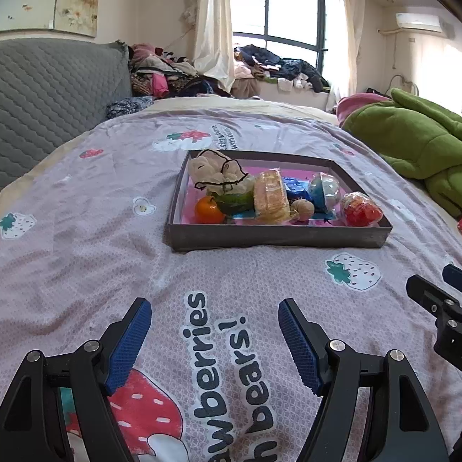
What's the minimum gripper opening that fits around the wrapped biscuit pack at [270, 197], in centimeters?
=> Approx. 4.0 centimeters
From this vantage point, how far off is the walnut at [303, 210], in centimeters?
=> Approx. 26.6 centimeters
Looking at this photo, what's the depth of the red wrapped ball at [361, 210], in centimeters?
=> Approx. 23.5 centimeters
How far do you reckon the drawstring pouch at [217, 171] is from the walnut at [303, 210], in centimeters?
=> Approx. 12.0 centimeters
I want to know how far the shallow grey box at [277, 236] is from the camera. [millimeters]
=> Approx. 238 millimeters
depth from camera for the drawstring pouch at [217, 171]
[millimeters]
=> Approx. 263 millimeters
